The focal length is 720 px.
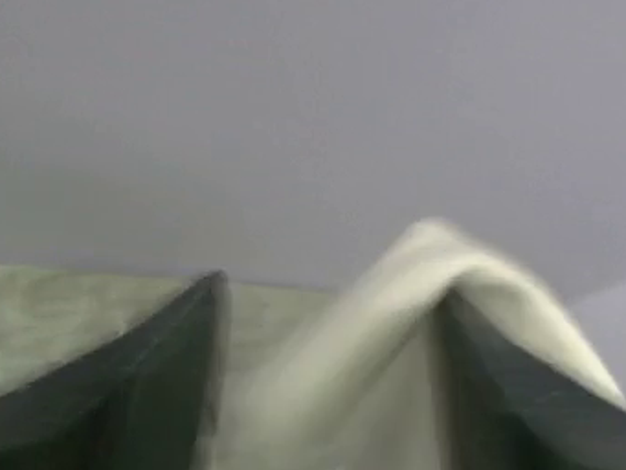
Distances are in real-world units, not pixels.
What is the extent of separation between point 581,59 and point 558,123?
72 mm

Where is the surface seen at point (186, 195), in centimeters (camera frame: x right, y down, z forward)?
(-8.1, -2.6, 47.1)

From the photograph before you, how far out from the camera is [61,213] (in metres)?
0.465

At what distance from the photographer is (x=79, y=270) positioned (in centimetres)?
53.4

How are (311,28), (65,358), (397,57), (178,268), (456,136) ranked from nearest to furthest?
(311,28) < (397,57) < (456,136) < (65,358) < (178,268)

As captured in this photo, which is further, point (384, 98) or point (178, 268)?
point (178, 268)

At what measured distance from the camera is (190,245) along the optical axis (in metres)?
0.543

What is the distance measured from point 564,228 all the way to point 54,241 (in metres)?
0.436

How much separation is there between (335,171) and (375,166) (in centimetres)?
2.8

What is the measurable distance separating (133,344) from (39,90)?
278 millimetres

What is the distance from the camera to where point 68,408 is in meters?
0.083

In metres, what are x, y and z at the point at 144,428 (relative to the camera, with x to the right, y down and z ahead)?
(-0.022, 0.025, 0.094)

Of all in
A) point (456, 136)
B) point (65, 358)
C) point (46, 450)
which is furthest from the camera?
point (65, 358)

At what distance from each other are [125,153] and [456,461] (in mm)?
344

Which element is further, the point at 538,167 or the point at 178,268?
the point at 178,268

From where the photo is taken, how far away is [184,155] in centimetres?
42.7

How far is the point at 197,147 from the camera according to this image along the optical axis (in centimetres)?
42.1

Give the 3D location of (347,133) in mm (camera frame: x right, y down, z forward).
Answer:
(21, -62, 431)

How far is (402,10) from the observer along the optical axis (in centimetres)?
33.4

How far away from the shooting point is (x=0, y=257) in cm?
50.0

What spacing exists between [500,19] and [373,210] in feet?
0.703

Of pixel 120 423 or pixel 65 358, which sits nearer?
pixel 120 423

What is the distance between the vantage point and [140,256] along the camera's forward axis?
544 millimetres
